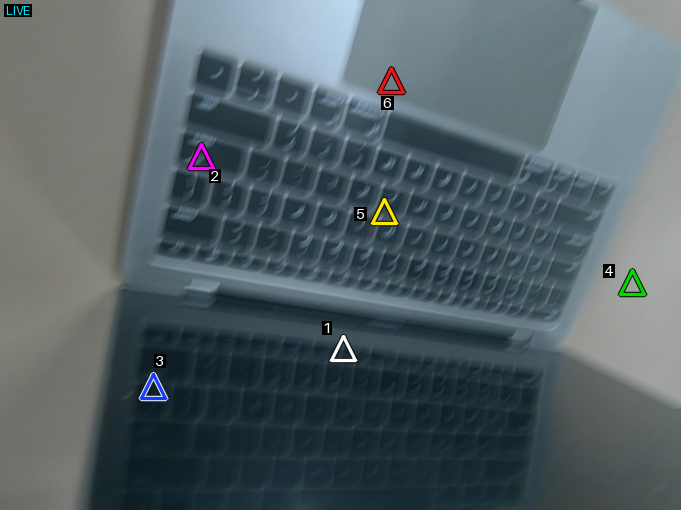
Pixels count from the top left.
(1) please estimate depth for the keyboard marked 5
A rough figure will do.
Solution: about 0.30m
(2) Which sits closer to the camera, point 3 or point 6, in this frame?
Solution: point 3
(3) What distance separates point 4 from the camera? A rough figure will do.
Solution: about 0.39m
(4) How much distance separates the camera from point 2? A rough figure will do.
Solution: about 0.26m
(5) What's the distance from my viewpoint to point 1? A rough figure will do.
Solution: about 0.27m
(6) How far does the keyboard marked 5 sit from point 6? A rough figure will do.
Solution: about 0.07m
